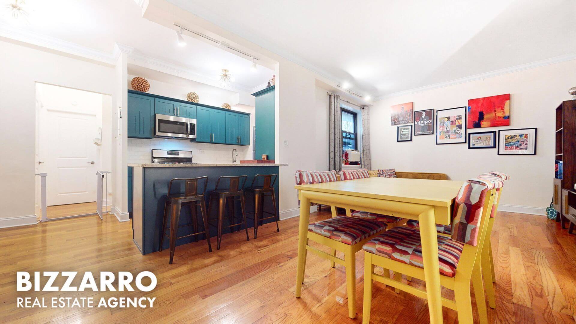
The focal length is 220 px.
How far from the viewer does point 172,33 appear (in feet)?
10.8

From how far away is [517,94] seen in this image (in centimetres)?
420

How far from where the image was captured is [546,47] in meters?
3.53

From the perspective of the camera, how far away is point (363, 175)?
2660mm

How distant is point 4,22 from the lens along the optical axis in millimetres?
3014

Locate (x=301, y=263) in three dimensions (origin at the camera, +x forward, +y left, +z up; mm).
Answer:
(1549, -96, -727)

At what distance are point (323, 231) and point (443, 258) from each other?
693 millimetres

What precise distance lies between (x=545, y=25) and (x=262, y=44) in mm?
3967

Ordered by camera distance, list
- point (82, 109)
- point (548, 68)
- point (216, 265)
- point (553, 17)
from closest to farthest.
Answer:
1. point (216, 265)
2. point (553, 17)
3. point (548, 68)
4. point (82, 109)

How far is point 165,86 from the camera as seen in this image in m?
4.75

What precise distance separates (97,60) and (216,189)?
339cm

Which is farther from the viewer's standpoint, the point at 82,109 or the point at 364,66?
the point at 82,109

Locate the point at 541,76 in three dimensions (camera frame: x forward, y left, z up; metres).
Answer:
(3.98, -4.67, 1.58)

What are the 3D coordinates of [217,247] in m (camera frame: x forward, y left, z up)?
(2.44, 0.80, -0.96)

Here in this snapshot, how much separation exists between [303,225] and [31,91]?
4.66 metres

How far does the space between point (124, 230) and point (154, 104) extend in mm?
2449

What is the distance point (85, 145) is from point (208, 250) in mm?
5074

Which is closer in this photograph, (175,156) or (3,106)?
(3,106)

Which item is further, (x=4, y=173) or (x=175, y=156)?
(x=175, y=156)

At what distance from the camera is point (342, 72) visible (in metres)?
4.57

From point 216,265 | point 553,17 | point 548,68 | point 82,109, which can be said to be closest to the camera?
point 216,265

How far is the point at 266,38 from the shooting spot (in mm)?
3381

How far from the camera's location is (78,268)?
6.38 ft
